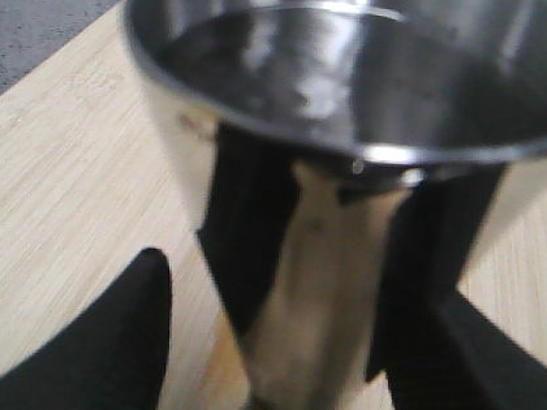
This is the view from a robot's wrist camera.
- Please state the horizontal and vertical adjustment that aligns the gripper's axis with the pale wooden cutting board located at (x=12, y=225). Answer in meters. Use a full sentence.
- The alignment correction needed for the pale wooden cutting board located at (x=12, y=225) in the tool frame is 0.081 m left and 0.029 m down.
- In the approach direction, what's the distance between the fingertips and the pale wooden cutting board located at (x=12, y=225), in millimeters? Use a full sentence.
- Moving straight along its axis, the tool tip reaches the level of the pale wooden cutting board located at (x=12, y=225) after 75 mm.
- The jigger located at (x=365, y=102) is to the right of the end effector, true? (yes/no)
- Yes
